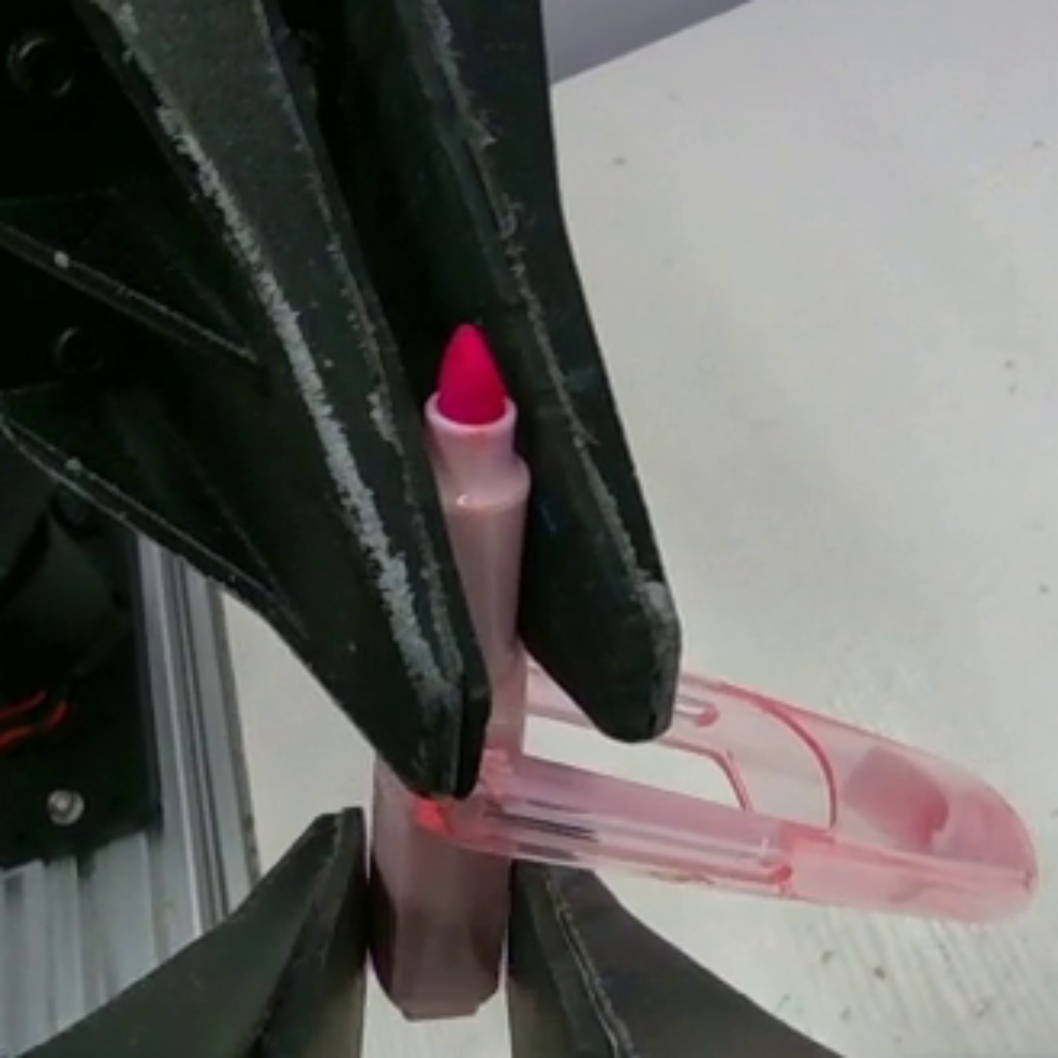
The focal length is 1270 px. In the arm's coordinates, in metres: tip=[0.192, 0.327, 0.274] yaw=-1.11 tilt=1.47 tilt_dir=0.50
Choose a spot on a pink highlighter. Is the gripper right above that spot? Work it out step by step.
Pink highlighter: pixel (483, 577)
Going straight down, the gripper lands at: (431, 779)
Offset right in the picture ≈ 0.020 m
Offset up in the picture ≈ -0.008 m, ignoring height (the point only appears above the landing spot because of the viewpoint)
Picture right, in the arm's axes = (cos(yaw), sin(yaw)) = (cos(-1.11), sin(-1.11)) = (0.445, -0.896)
Picture up, in the arm's axes = (-sin(yaw), cos(yaw)) = (0.896, 0.445)
Move = offset right × picture right + offset up × picture up = 0.020 × (0.445, -0.896) + (-0.008) × (0.896, 0.445) = (0.002, -0.021) m
Goal = tip + move = (0.192, 0.327) + (0.002, -0.021) = (0.194, 0.306) m
Distance to move = √(0.002² + (-0.021)²) = 0.021 m
Lined up (within 0.02 m)? 0.021 ≥ 0.02, so no
